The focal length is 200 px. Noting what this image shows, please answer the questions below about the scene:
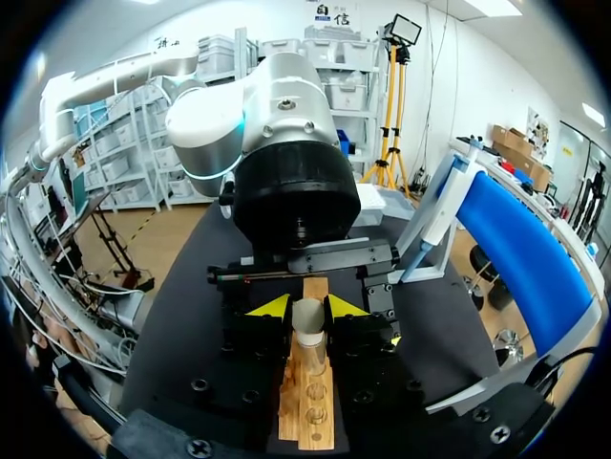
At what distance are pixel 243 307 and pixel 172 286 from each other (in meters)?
0.345

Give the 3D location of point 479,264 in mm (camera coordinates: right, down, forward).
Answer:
(980, 236, 835)

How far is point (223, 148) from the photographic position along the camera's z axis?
22.0 cm

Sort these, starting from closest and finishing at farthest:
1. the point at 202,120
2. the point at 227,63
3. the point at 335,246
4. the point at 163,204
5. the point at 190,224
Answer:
the point at 335,246, the point at 202,120, the point at 227,63, the point at 190,224, the point at 163,204

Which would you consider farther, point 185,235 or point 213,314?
point 185,235

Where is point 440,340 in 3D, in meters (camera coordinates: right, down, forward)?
(0.232, 0.208, 0.256)

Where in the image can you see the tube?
(307, 326)

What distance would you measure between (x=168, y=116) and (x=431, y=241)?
366 millimetres

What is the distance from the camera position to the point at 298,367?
23.3 cm

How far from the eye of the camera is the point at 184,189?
1.973 meters

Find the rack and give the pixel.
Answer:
[310,403]

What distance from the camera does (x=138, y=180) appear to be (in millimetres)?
2064

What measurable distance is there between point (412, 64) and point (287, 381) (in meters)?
2.698

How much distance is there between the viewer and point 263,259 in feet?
0.489

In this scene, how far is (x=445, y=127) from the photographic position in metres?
1.950

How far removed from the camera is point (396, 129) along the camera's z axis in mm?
1628

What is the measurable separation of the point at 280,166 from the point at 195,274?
41.7cm

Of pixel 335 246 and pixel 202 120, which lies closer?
pixel 335 246

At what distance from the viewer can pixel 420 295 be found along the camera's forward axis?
34.4 cm
